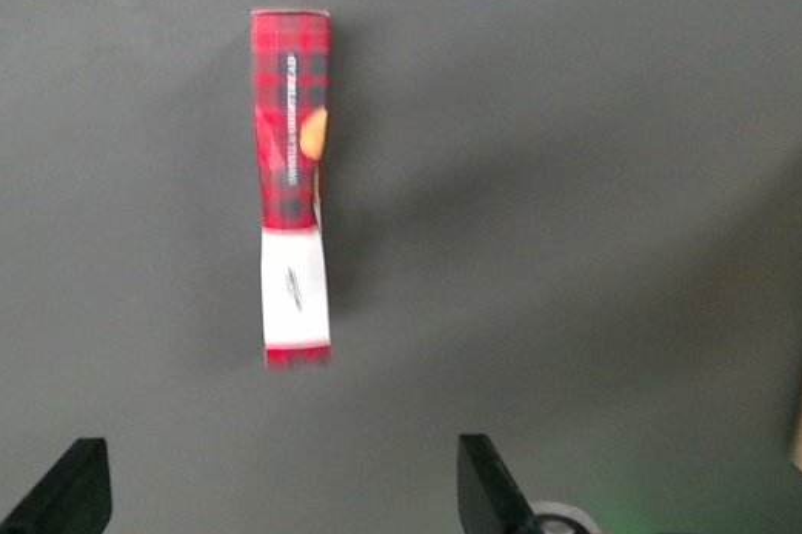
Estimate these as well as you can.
Q1. distance gripper fingertips→the box at (291, 186)? Tell me briefly.
A1. 199 millimeters away.

